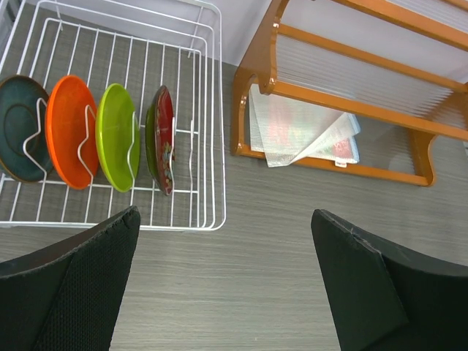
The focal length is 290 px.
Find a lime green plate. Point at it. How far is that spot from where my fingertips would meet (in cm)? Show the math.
Where the fingertips would meet: at (228, 212), depth ≈ 14.9 cm
Lime green plate: at (114, 120), depth ≈ 37.8 cm
Forward = object depth - fingertip depth = 37.8 - 14.9 = 22.9 cm
Right of the fingertips ≈ -15.6 cm
Down from the fingertips ≈ -9.3 cm
Straight-line distance = √(forward² + right² + down²) = √(22.9² + (-15.6)² + (-9.3)²) = 29.2 cm
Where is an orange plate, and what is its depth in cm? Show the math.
Location: (66, 122)
Opposite edges: (69, 75), (74, 188)
Size in the image = √((74 - 69)² + (188 - 75)²) = 113 px
Actual size ≈ 13.9 cm
Distance = focal length · actual size / size in the image = 290 · 13.9 / 113 = 35.7 cm
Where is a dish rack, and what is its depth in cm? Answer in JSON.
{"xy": [104, 42], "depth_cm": 52.9}
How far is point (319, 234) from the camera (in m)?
0.14
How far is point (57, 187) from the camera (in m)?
0.42
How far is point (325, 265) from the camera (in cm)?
12.7
